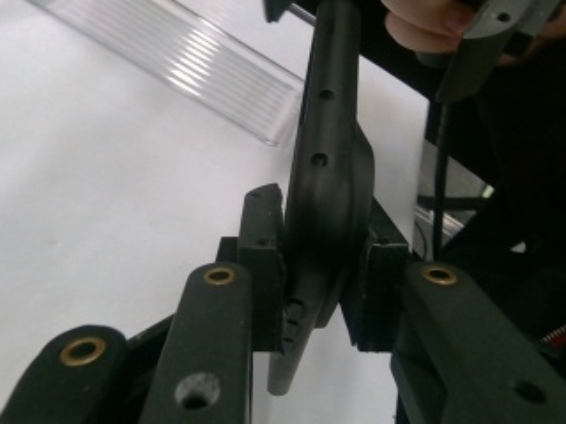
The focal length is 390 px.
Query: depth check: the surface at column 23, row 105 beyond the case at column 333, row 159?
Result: yes
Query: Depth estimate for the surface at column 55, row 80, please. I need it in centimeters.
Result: The surface at column 55, row 80 sits about 28 cm away.
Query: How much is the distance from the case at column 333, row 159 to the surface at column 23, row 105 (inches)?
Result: My estimate is 11 in.
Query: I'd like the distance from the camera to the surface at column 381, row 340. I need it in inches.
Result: Its depth is about 3 in.
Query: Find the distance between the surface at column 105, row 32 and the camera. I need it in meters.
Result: I'd estimate 0.32 m.
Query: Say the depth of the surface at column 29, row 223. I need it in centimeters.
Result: The surface at column 29, row 223 sits about 22 cm away.
